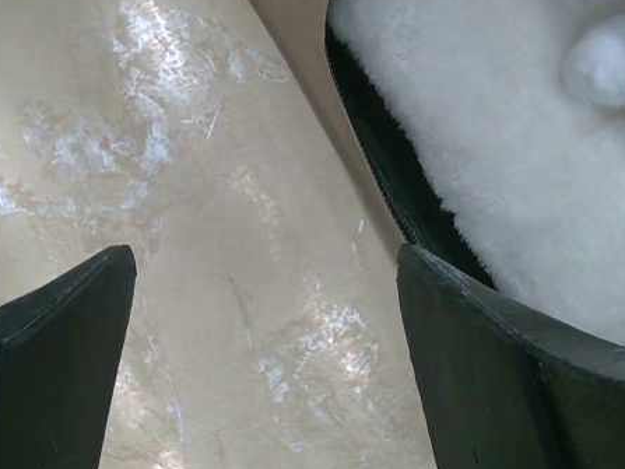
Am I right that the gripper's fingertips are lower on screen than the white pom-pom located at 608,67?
yes

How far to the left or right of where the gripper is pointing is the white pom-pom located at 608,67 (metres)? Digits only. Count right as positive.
0.139

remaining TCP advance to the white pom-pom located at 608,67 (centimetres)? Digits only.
9.8

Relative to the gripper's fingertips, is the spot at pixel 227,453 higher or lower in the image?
lower

